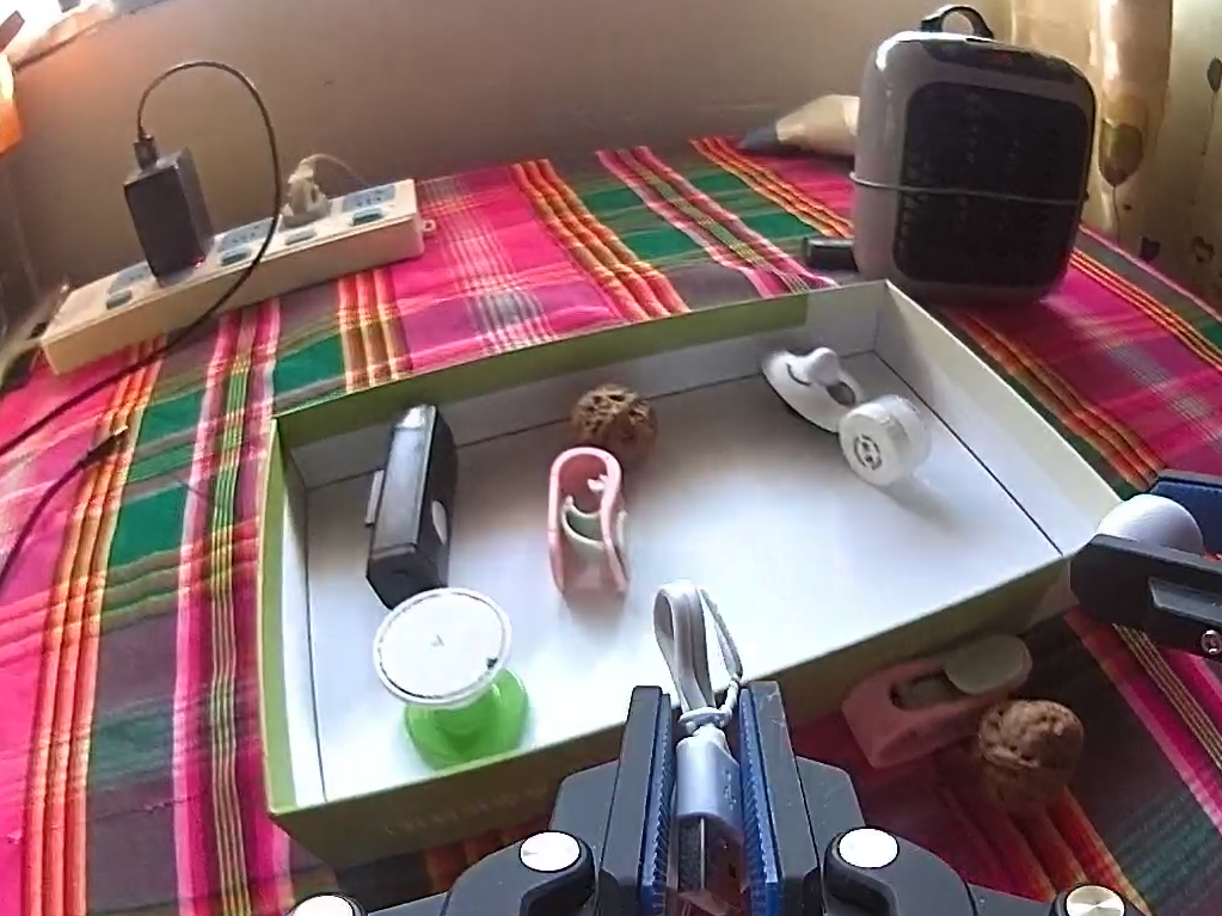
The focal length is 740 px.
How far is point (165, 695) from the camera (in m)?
0.178
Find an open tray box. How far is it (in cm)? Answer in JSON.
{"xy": [987, 412], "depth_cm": 24.3}
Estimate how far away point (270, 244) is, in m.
0.344
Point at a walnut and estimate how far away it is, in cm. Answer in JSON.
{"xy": [613, 420], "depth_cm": 23.0}
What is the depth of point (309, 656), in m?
0.189
